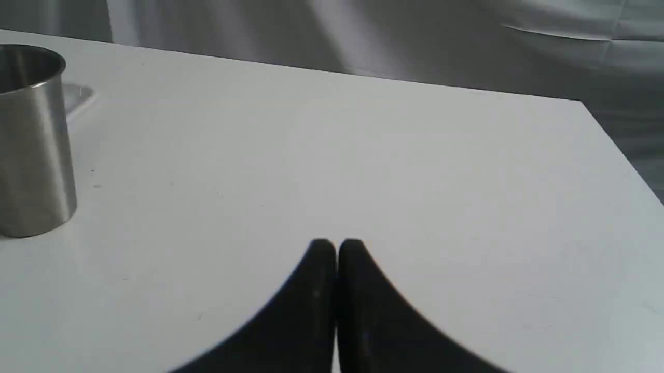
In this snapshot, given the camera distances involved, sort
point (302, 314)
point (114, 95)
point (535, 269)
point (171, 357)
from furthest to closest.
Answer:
point (114, 95) > point (535, 269) > point (171, 357) > point (302, 314)

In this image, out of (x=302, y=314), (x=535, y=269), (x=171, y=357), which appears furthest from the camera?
(x=535, y=269)

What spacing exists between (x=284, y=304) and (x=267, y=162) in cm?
40.0

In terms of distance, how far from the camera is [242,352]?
66 mm

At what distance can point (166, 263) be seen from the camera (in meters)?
0.35

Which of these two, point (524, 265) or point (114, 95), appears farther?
point (114, 95)

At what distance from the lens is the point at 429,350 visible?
0.07 metres

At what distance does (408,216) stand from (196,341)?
21.8 cm

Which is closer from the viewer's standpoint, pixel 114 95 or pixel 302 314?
pixel 302 314

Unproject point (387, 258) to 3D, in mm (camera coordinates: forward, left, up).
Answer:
(381, -45, -68)

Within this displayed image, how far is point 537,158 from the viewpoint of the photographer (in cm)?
55.7

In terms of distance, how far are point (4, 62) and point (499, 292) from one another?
41.4 centimetres

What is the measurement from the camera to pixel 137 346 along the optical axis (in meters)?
0.29

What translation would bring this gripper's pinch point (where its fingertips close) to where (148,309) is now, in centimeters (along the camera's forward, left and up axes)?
(19.2, 12.6, -6.3)

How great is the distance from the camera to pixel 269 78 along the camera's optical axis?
0.65 m

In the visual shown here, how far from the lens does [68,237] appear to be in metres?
0.36

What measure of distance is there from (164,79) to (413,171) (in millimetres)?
346

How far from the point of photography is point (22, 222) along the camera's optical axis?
0.34m

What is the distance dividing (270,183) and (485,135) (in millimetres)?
300

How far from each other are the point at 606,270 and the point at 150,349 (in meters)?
0.37

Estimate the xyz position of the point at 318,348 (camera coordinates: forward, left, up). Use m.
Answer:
(0.068, 0.002, -0.025)

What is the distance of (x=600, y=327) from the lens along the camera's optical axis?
34.8cm

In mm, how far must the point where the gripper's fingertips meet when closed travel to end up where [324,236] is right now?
275

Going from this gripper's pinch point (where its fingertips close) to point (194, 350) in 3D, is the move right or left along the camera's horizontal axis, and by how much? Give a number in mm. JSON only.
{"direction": "left", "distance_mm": 88}

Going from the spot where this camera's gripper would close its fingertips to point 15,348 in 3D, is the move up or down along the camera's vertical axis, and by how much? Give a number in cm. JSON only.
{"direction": "down", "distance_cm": 7.7}

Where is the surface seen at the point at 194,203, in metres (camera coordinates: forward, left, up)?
(0.408, 0.121, -0.025)
